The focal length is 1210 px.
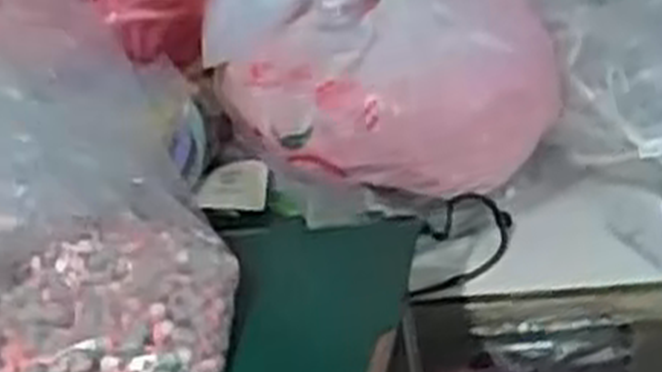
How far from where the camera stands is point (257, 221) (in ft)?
2.98

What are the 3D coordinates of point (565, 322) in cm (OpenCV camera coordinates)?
(17.2, 10.0, 88.0)

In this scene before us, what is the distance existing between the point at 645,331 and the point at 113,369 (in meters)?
0.39

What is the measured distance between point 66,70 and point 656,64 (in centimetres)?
46.7

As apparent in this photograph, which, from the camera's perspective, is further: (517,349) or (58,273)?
(517,349)

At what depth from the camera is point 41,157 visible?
0.74 meters

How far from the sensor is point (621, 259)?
0.90 m

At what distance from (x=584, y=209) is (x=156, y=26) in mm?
369

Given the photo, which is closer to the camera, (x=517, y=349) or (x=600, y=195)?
(x=517, y=349)

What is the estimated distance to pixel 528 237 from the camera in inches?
36.91

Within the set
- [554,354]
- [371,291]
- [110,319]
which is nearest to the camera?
[110,319]

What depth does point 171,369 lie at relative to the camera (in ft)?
2.16

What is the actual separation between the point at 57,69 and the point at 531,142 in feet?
1.28

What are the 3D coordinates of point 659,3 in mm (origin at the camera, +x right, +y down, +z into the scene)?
(282, -157, 1023)

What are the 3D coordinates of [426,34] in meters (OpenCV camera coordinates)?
(0.071, -0.113, 0.906)

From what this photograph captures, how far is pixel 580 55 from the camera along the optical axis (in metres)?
1.00

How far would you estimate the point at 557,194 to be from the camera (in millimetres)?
1001

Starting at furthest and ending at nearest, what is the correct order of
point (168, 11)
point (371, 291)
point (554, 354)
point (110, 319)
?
1. point (168, 11)
2. point (554, 354)
3. point (371, 291)
4. point (110, 319)

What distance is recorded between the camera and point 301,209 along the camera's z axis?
3.029 ft

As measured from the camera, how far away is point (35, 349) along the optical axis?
67.9 cm

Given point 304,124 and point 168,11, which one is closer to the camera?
point 304,124

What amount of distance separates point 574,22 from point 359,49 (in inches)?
8.34

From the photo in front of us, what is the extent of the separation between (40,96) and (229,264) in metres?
0.15
